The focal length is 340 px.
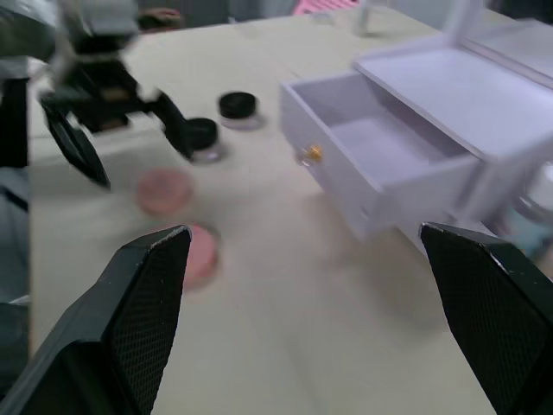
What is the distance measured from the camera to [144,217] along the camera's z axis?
33.1cm

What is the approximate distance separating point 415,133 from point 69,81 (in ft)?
0.95

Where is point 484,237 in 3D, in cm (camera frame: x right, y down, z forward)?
(4.9, 0.8, 8.1)

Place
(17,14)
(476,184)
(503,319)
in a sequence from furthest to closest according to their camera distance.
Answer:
(17,14) → (476,184) → (503,319)

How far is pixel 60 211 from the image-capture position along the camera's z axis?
33.3 cm

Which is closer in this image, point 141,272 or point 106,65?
point 141,272

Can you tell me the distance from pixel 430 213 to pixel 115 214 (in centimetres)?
28.2

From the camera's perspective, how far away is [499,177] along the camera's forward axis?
230 millimetres

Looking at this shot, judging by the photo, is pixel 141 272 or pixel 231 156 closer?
pixel 141 272

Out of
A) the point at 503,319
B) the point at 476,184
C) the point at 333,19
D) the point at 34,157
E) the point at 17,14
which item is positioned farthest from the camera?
the point at 333,19

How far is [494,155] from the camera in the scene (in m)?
0.22

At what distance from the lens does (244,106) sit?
439mm

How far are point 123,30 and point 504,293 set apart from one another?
272 mm

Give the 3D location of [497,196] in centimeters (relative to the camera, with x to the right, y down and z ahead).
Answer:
(16.0, -0.4, 24.7)

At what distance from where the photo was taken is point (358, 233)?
232mm

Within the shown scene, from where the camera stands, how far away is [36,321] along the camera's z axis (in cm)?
25.8

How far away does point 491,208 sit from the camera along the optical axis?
25.2 cm

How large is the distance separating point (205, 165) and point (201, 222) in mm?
86

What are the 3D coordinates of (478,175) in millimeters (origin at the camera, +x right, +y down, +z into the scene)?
(135, -18, 227)

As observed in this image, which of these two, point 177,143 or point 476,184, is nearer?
point 476,184

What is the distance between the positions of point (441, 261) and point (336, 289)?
0.20 metres

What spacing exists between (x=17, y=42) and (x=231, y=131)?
0.740ft

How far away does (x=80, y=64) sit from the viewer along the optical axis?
265 millimetres
